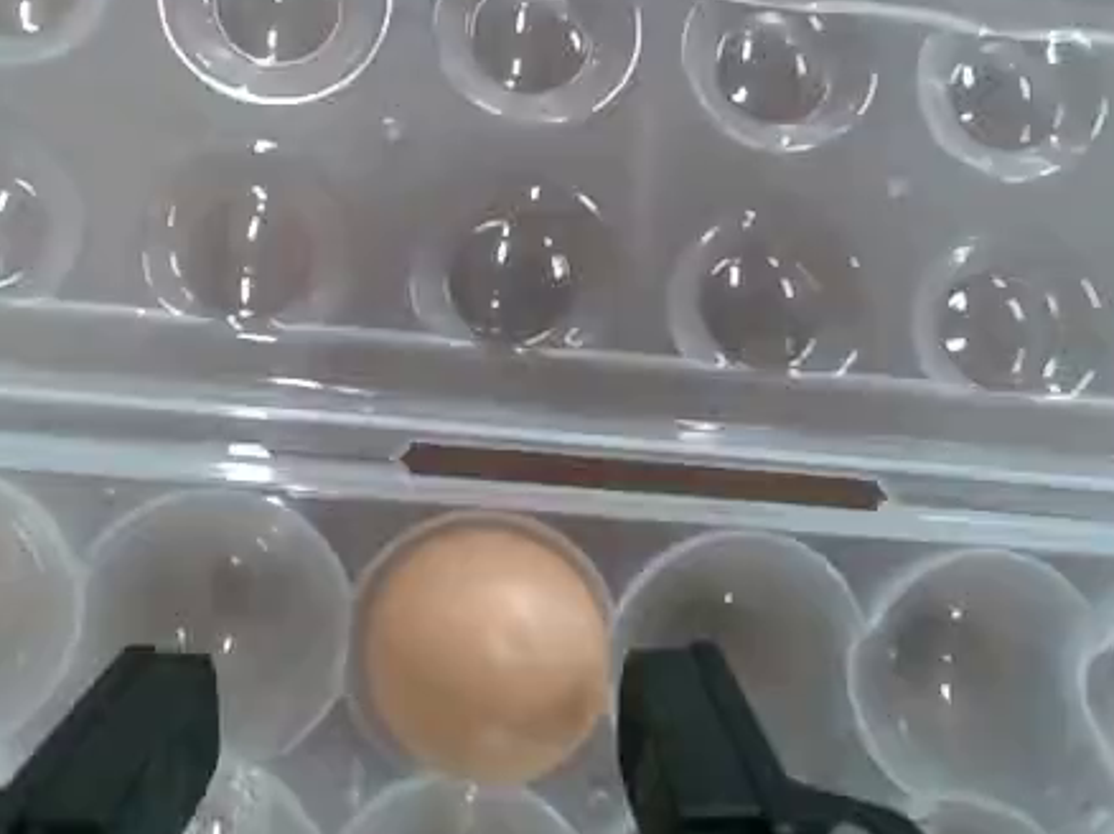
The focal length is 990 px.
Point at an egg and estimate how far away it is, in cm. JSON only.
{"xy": [484, 621], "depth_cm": 16.1}
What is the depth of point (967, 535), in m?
0.176
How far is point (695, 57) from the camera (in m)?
0.185
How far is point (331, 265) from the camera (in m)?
0.178
